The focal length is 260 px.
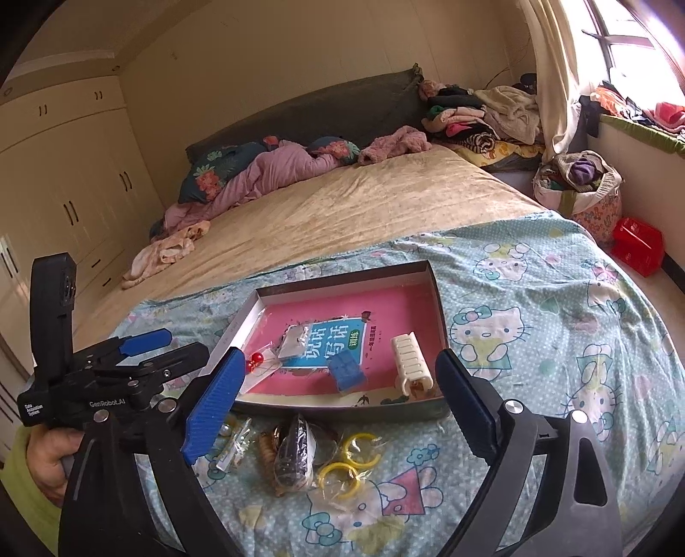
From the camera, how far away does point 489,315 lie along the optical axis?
29.1 centimetres

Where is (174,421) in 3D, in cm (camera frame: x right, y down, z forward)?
(-5.7, 4.8, 6.8)

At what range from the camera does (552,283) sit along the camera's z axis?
0.288 meters

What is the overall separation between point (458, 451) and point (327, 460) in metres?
0.123

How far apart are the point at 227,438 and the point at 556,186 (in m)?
1.632

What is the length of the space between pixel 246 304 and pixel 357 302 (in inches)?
7.39

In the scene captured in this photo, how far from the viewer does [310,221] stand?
2.547 ft

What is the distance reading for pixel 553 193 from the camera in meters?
0.984

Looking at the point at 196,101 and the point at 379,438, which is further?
the point at 196,101

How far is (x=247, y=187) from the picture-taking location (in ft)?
4.851

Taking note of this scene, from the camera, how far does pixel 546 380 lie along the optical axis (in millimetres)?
192

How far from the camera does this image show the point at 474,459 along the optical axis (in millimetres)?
165

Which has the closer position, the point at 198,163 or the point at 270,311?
the point at 270,311

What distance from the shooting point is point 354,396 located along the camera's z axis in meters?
0.263

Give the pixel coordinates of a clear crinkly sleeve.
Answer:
[347,467]

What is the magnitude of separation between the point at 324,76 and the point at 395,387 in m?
2.356

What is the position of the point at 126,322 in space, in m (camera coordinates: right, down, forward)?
(-0.634, 0.122, 0.584)

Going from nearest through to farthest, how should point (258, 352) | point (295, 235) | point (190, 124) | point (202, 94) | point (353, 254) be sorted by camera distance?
point (258, 352) < point (353, 254) < point (295, 235) < point (202, 94) < point (190, 124)
